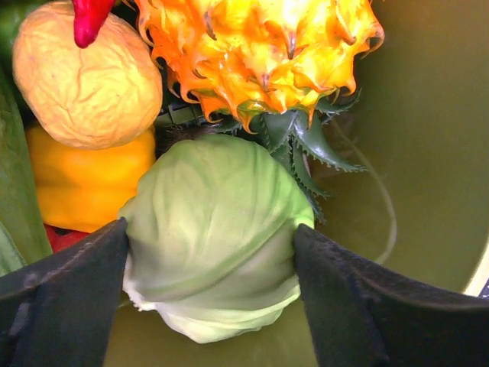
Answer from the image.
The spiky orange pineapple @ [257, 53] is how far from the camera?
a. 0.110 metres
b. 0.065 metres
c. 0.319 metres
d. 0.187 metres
a
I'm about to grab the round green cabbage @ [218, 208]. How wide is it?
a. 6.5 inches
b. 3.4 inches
b
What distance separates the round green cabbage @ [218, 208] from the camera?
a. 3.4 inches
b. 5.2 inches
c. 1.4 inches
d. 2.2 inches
b
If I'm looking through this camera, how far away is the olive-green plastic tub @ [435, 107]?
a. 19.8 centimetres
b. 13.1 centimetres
b
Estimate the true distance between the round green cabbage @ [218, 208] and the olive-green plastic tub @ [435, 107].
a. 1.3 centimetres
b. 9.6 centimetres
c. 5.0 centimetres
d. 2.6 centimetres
b
